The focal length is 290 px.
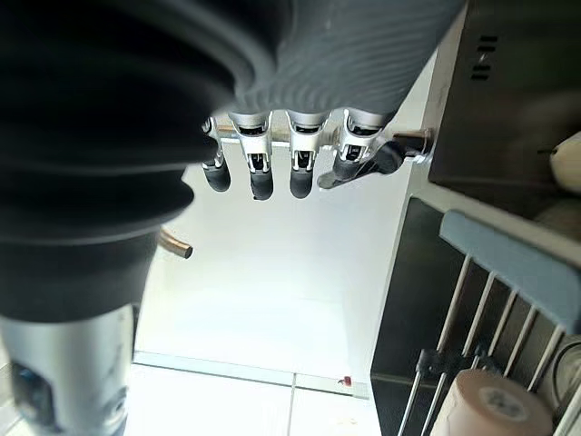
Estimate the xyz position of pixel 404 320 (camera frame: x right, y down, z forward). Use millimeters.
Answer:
(223, 154, 503)

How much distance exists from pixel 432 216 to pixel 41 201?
0.476m

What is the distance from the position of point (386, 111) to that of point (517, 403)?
11.27 inches

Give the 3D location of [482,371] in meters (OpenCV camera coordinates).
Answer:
(0.204, 0.137, 0.283)

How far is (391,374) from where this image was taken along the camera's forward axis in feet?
1.773

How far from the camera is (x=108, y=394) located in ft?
0.225

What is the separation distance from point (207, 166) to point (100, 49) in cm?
14.7

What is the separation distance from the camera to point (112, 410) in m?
0.071

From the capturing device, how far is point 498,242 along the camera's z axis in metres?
0.222

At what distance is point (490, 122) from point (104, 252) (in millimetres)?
427

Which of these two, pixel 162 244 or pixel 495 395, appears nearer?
pixel 495 395

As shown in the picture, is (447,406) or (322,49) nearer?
(322,49)

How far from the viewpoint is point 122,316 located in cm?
6.6

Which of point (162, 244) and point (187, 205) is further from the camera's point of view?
point (162, 244)

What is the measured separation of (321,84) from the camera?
0.277 ft

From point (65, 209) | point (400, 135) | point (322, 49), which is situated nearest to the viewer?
point (65, 209)

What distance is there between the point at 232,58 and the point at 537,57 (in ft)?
1.376

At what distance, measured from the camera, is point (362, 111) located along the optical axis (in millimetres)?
100

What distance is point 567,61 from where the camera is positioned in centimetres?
30.6

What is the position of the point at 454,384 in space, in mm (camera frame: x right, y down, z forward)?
(169, 145, 273)

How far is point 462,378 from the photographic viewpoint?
273mm

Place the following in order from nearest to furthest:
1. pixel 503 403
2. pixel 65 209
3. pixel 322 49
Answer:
pixel 65 209 < pixel 322 49 < pixel 503 403

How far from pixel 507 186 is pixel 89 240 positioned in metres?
0.448
